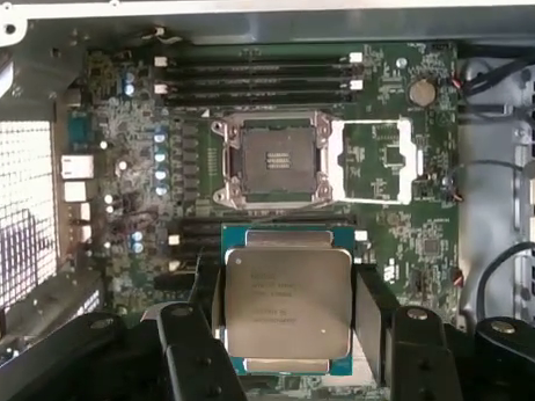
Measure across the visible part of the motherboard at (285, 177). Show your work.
Real span ≈ 27.6 cm
Opposite edges: (99, 179), (448, 177)
Span in the image = √((448 - 99)² + (179 - 177)²) = 349 px
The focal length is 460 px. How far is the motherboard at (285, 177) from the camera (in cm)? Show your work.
Depth = focal length · real span / span in the image = 460 · 27.6 / 349 = 36.4 cm
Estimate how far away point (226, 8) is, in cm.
21.0
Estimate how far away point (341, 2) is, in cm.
20.9
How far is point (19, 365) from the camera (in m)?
0.09
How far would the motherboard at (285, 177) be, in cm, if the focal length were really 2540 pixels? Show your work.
Depth = focal length · real span / span in the image = 2540 · 27.6 / 349 = 200.9 cm
